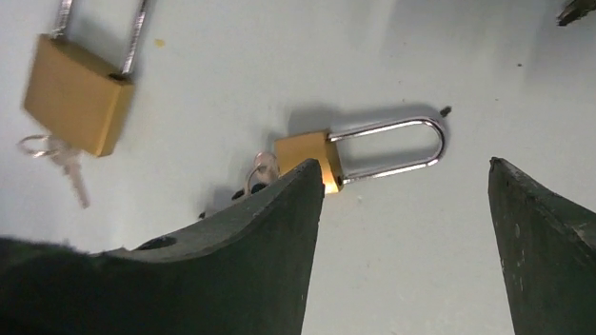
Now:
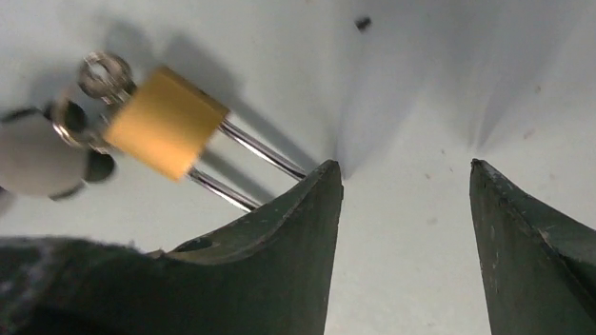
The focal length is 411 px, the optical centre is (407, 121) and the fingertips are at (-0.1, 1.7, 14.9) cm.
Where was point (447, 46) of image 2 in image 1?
[515, 121]
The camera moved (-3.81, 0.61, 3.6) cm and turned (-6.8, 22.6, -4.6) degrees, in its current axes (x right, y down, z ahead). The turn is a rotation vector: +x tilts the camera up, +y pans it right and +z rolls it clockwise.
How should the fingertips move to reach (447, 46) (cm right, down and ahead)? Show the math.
In image 1: (515, 121)
Lens distortion: small
With the camera's turn undone = (515, 121) rotated by (6.8, -22.6, 4.6) degrees = (352, 74)
Parallax in x = 352 − 447 = -95 px
Pixels from centre = 352 − 407 = -55 px
Depth = (focal length × move right − pixels from centre × move ahead) ÷ parallax = (411 × (-3.81) − (-55) × 3.6) ÷ (-95) = (-1565.91 − (-198)) ÷ (-95) = -1367.91 ÷ (-95) = 14.4 cm
Right of the camera = (x − centre x) × depth ÷ focal length = (447 − 407) × 14.4 ÷ 411 = 1.4 cm
Down from the camera = (y − centre y) × depth ÷ focal length = (46 − 121) × 14.4 ÷ 411 = -2.6 cm
Offset = (right, down, depth) − fingertips = (1.4, -2.6, 14.4) − (-0.1, 1.7, 14.9) = (1.5, -4.3, -0.5) cm
Between the fingers? no
